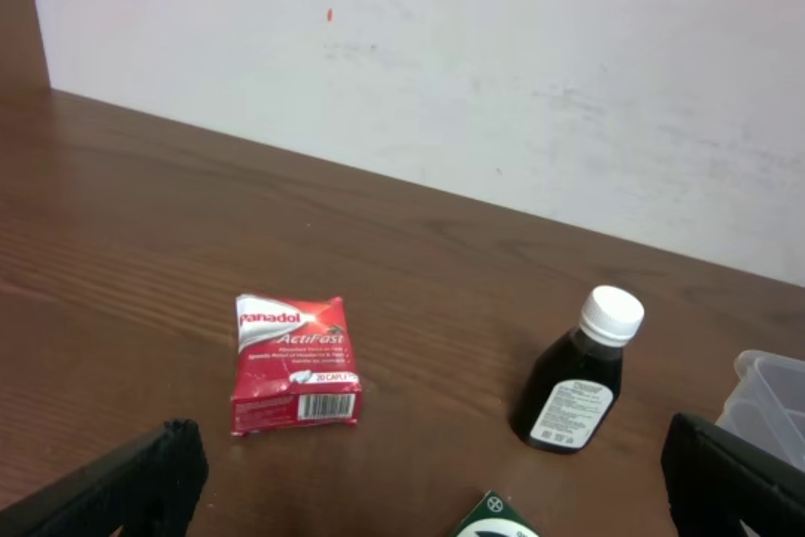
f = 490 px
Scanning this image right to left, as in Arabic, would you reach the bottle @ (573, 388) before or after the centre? before
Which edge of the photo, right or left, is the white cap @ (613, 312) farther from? left
